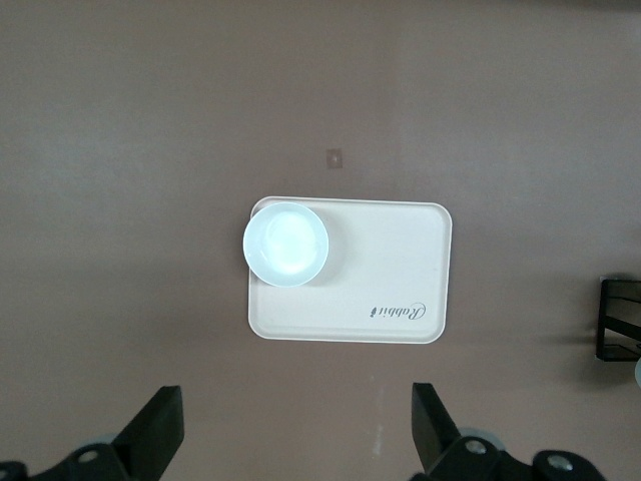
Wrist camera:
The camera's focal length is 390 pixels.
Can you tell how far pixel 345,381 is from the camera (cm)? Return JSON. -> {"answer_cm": 61.7}
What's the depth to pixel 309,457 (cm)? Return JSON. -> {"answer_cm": 62.6}
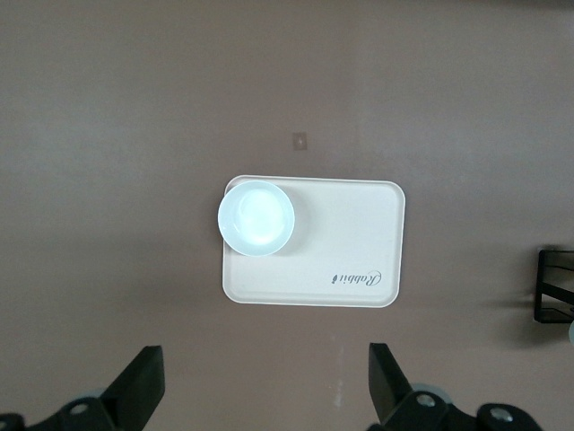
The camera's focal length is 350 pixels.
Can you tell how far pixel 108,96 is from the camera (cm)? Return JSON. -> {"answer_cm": 57.3}
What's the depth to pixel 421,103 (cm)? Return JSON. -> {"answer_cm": 58.4}
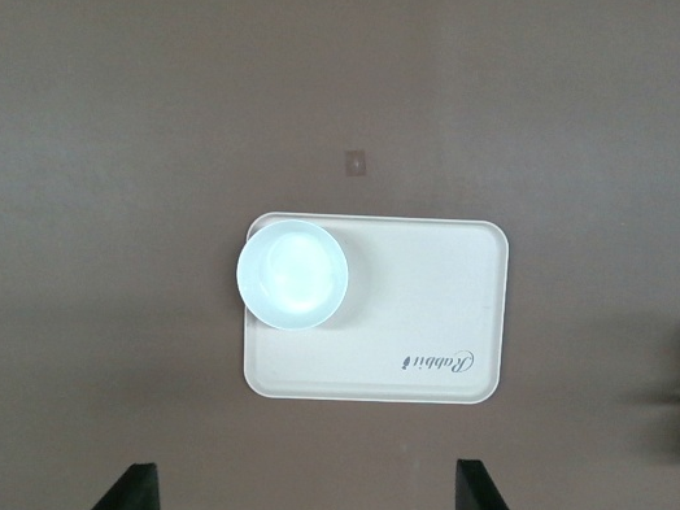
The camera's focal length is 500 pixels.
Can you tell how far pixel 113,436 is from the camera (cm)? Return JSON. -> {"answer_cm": 59.8}
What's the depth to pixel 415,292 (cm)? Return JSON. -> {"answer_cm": 59.7}
